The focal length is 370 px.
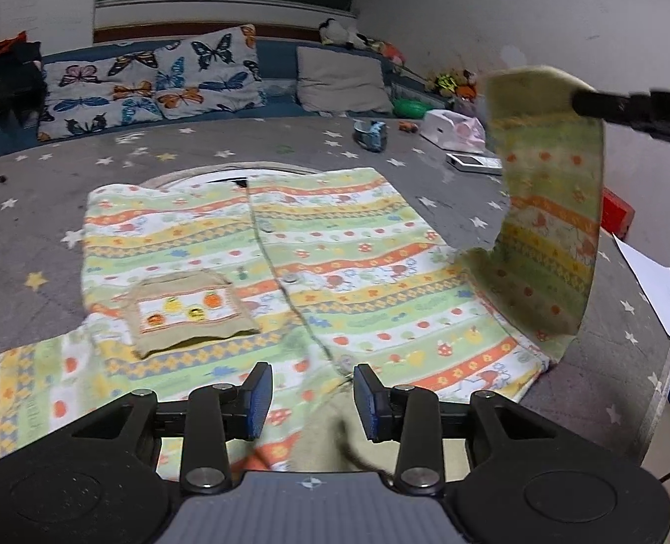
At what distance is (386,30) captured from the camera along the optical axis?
2414mm

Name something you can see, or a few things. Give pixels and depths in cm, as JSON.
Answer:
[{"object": "starry table", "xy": [14, 231], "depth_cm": 25.5}, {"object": "striped shirt", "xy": [321, 281], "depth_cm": 28.5}]

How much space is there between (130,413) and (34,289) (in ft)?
0.723

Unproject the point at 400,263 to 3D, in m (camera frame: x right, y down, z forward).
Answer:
(0.059, -0.008, 0.326)

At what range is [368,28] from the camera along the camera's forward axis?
2.556m

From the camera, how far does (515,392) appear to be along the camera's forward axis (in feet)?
0.730

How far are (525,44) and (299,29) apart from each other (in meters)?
1.450

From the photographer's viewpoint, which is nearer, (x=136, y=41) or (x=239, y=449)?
(x=239, y=449)

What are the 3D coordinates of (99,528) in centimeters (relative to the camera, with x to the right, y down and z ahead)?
(-3.5, 3.9, 3.7)

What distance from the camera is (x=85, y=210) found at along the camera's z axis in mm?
302

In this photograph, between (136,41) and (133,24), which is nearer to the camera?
(136,41)

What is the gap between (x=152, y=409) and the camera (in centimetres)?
8.2

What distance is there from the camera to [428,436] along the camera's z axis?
0.246 feet

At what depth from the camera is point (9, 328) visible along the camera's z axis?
0.590 feet

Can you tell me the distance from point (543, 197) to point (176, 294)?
0.946 ft

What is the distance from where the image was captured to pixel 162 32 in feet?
5.502

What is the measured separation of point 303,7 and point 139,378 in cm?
299.1

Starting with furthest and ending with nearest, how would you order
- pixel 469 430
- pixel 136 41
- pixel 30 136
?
pixel 136 41
pixel 30 136
pixel 469 430
